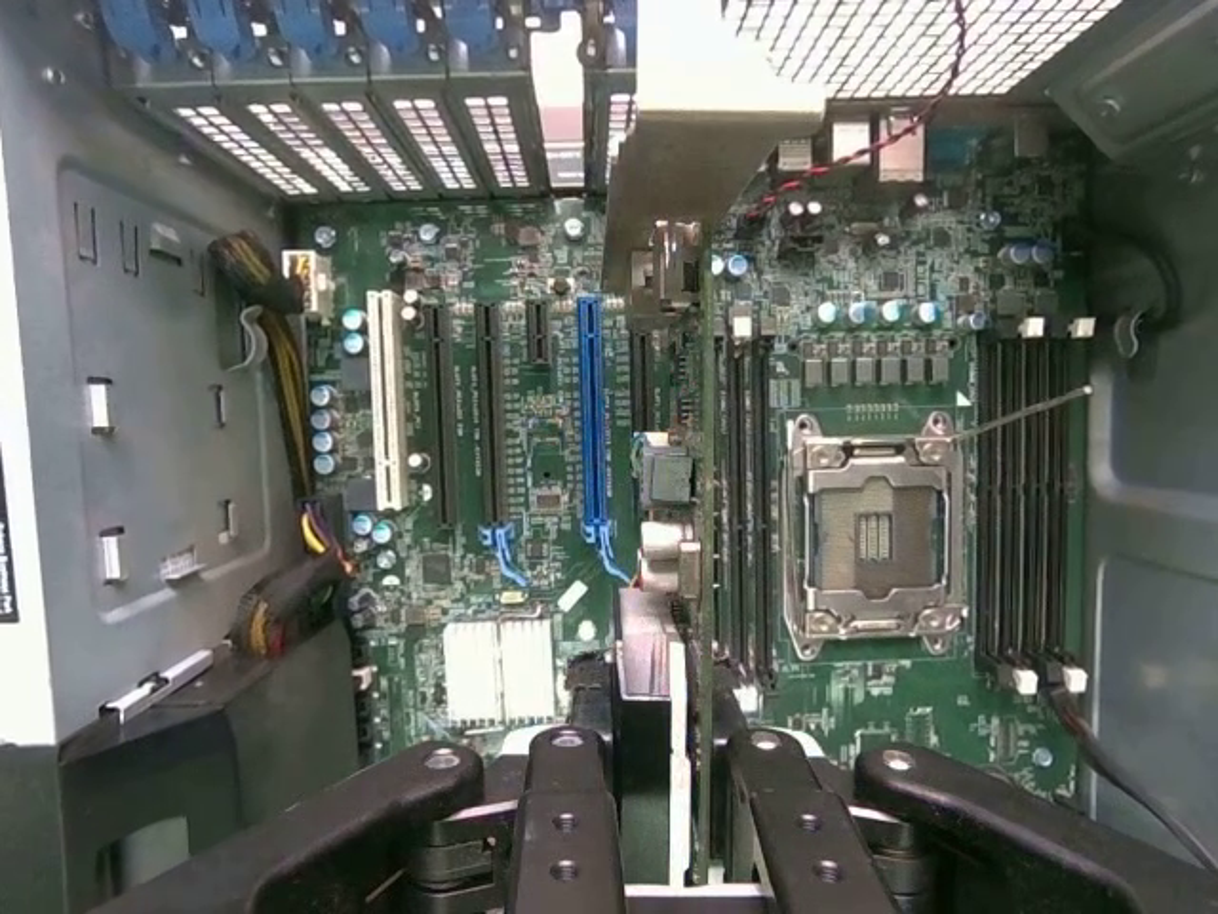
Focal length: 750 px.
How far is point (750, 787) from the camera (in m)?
0.098
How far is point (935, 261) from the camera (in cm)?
30.5
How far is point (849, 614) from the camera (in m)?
0.311
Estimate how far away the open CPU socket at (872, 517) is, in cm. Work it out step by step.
True size ≈ 8.2 cm
Endpoints: (870, 438), (875, 636)
Size in the image = √((875 - 870)² + (636 - 438)²) = 198 px
Distance = focal length × true size / size in the image = 750 × 8.2 / 198 = 31.1 cm
